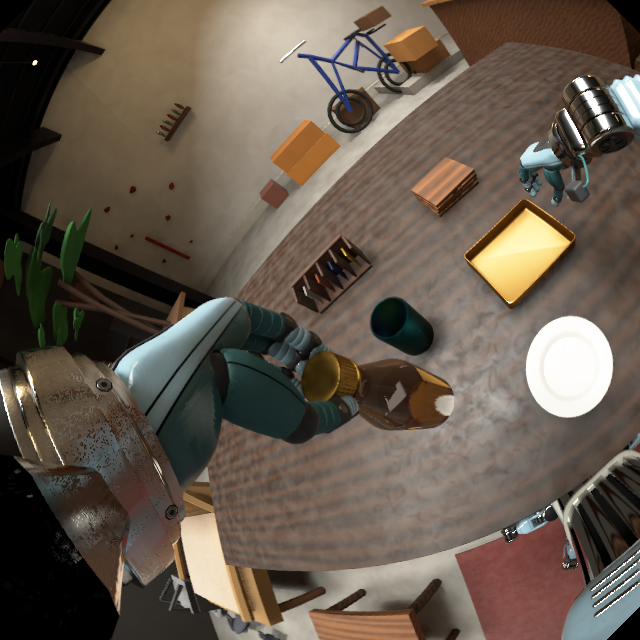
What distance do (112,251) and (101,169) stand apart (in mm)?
1493

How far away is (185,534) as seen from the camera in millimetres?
1346

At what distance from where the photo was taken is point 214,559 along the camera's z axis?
3.344 feet

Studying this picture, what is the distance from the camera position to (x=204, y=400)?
0.063m

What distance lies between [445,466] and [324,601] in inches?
70.04

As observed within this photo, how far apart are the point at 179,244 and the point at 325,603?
194.65 inches

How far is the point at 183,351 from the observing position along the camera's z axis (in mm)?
67

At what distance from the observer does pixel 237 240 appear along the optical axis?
411.1 cm

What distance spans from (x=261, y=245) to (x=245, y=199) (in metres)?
1.004

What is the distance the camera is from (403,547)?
14.95 inches

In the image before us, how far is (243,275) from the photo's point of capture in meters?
3.464

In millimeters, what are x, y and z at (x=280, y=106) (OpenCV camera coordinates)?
(-555, -2997, 2739)

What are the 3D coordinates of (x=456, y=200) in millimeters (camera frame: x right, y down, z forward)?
(363, -318, 572)

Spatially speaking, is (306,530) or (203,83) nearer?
(306,530)

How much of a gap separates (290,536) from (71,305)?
8.578 feet

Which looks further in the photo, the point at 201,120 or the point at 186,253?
the point at 186,253

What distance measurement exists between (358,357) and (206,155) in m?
3.801

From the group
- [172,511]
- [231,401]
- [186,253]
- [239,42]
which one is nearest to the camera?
[172,511]

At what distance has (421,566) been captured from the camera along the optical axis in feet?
2.723

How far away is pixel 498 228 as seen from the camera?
46.0 cm

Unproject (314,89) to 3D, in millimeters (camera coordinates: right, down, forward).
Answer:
(-78, -3268, 2644)

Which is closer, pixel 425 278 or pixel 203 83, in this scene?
pixel 425 278

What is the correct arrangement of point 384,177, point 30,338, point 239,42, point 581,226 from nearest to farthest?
point 581,226 → point 384,177 → point 239,42 → point 30,338
